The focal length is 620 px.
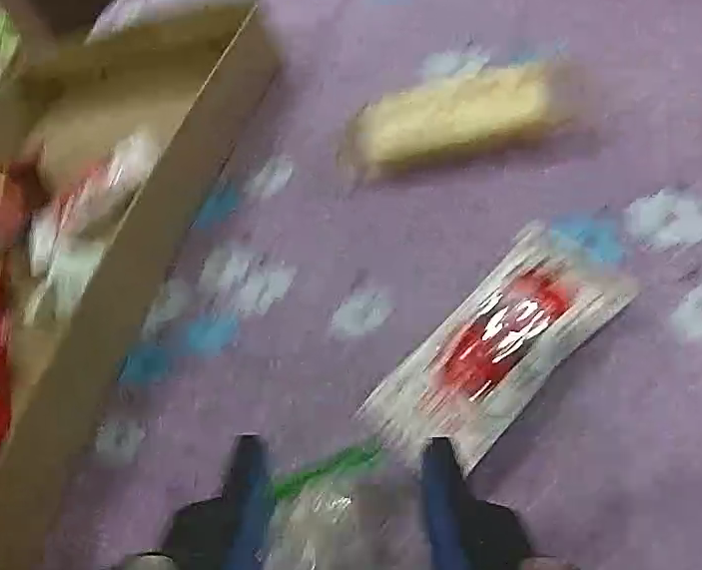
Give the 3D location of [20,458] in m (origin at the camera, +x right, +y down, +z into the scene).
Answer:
(-0.106, 0.056, 0.172)

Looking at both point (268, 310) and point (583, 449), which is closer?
point (583, 449)

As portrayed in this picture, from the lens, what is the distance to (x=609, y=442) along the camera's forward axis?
140mm

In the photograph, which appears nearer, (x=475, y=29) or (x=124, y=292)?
(x=124, y=292)

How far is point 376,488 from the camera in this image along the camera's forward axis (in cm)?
14.9

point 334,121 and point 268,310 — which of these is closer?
point 268,310

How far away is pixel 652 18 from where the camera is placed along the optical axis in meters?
0.217

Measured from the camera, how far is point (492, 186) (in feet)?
0.662

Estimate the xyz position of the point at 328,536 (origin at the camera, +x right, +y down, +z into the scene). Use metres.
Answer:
(-0.005, 0.062, 0.142)

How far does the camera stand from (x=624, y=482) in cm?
13.3

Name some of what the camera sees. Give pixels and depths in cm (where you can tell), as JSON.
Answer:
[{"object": "clear wrapper", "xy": [463, 120]}, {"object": "cardboard tray", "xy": [87, 324], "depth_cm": 19.7}]

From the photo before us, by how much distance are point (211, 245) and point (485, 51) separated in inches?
5.54

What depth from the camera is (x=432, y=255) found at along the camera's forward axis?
0.194m

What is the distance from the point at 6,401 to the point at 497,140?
21.8 cm

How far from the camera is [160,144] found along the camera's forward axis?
289 millimetres

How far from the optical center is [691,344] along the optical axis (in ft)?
0.475

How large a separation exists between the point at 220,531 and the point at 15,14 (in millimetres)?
1464
